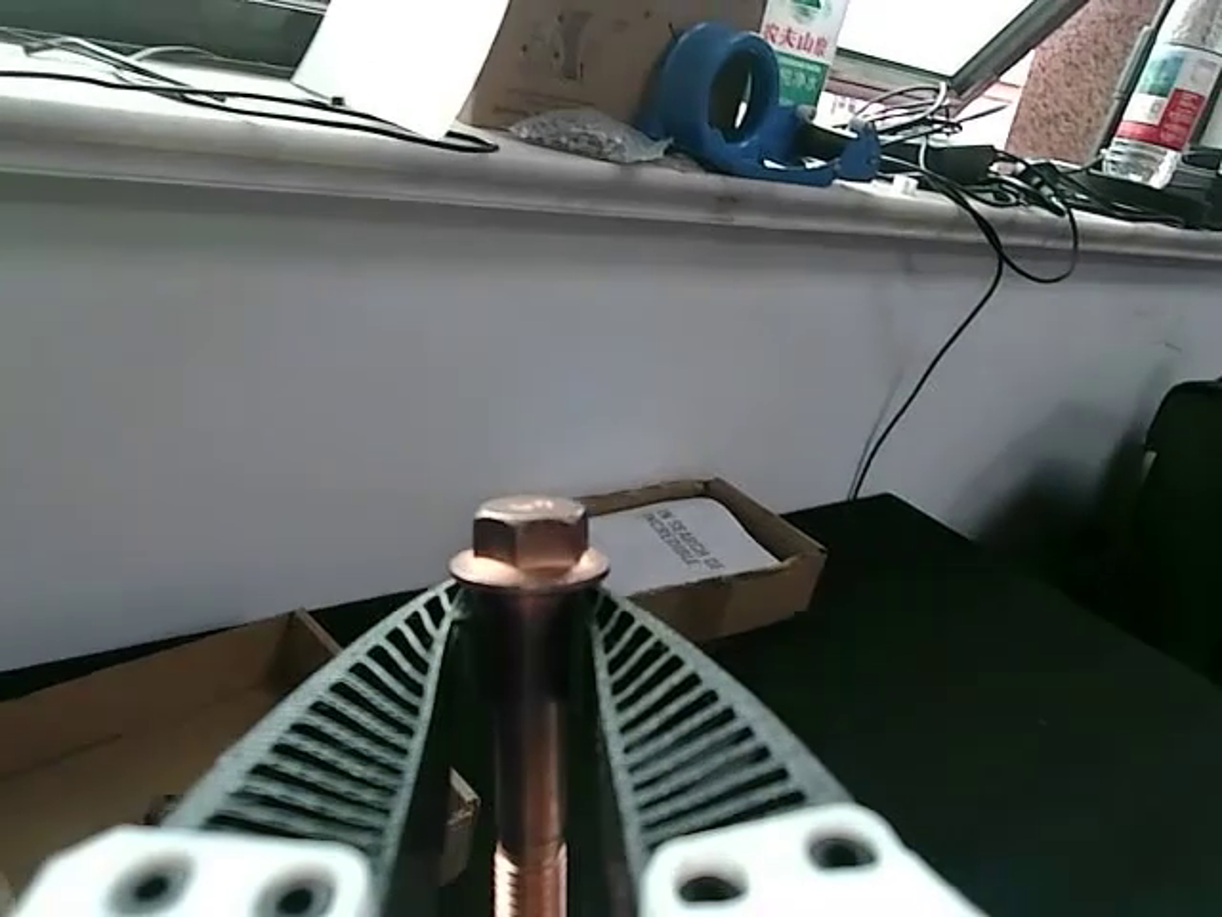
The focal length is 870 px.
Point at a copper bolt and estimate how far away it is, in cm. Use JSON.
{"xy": [524, 629], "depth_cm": 11.7}
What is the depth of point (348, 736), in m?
0.094
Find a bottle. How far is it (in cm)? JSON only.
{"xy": [1177, 81], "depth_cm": 83.4}
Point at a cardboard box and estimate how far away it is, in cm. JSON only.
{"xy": [104, 744], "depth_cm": 37.7}
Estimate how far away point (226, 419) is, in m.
0.419
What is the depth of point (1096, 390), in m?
0.882
